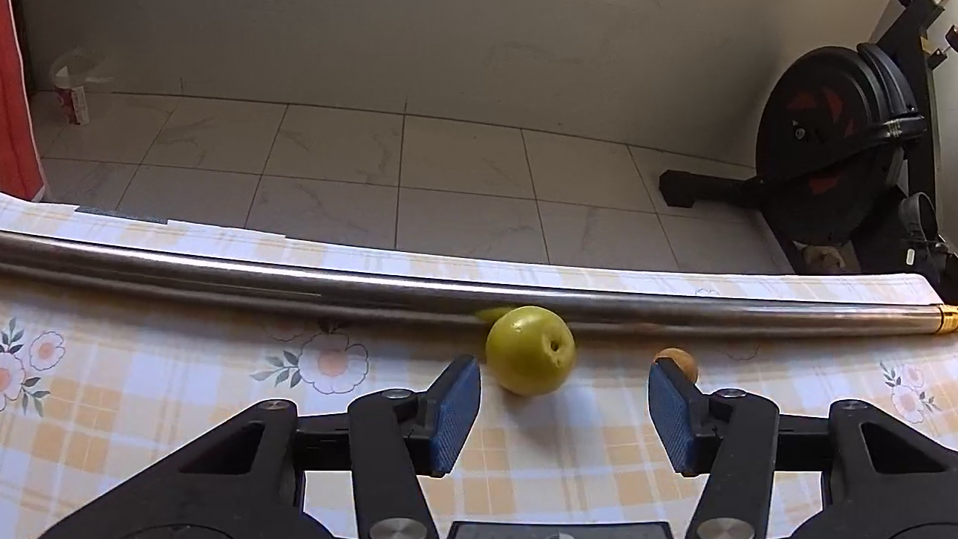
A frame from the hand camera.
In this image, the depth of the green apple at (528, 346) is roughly 277 mm.
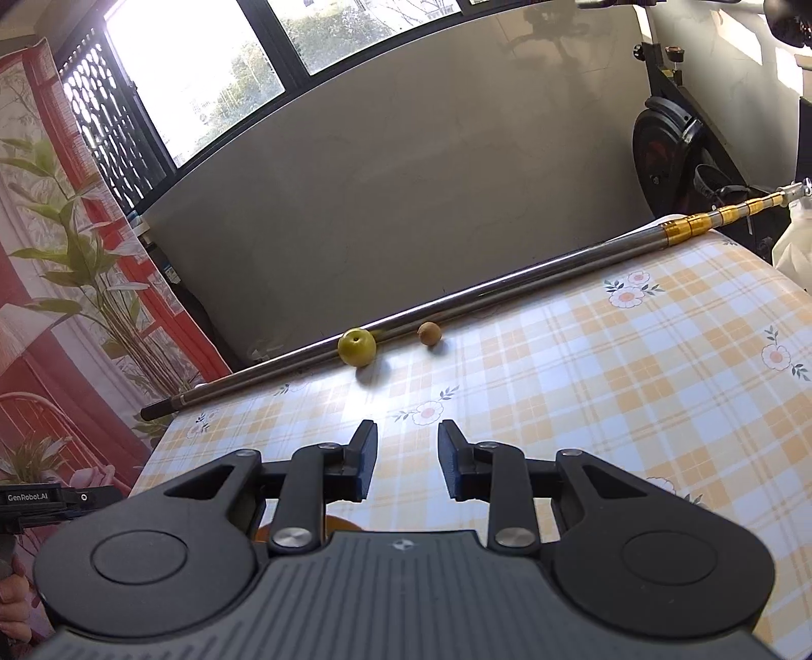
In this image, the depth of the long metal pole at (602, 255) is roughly 399 mm.
